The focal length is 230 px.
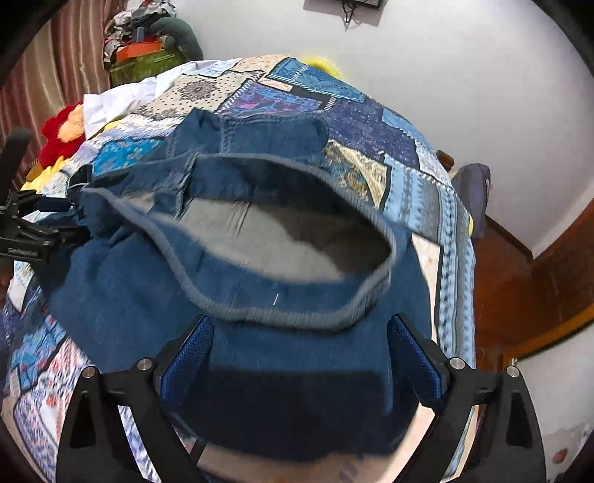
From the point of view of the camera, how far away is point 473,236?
104.5cm

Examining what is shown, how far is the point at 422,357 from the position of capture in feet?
0.23

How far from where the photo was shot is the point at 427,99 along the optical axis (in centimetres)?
91.0

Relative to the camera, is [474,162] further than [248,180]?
Yes

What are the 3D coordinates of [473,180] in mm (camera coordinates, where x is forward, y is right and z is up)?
(994, 1000, 408)

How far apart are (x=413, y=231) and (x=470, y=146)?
128.8 centimetres

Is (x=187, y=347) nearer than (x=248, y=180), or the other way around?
(x=187, y=347)

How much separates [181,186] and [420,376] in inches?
9.00

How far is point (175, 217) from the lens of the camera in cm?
18.7

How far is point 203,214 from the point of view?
18.7cm

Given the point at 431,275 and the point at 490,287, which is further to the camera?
the point at 490,287

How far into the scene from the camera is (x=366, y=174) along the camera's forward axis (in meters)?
0.28

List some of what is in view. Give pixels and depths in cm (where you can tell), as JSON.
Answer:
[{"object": "denim jacket", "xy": [260, 297]}, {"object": "patchwork bed", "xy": [416, 193], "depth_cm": 29.5}]

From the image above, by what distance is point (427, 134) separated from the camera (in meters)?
1.08

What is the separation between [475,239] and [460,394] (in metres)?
1.43

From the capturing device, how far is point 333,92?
0.47m

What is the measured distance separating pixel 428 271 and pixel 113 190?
40.8 centimetres

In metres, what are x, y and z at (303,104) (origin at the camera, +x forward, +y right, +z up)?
(0.435, 0.006, 0.326)
